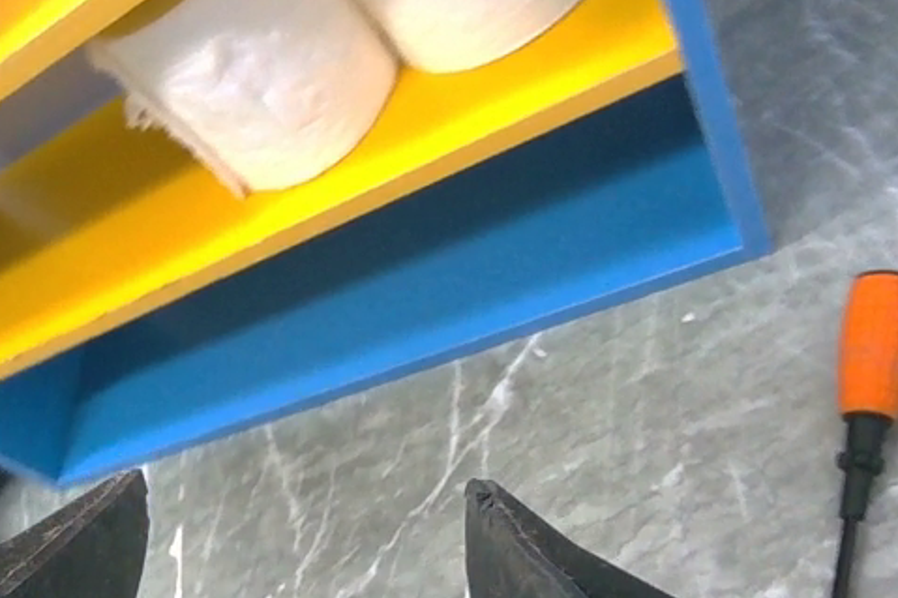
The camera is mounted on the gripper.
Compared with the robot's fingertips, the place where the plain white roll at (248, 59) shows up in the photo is higher.
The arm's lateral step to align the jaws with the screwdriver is 23 cm to the right.
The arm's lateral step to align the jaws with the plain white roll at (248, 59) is 3 cm to the left.
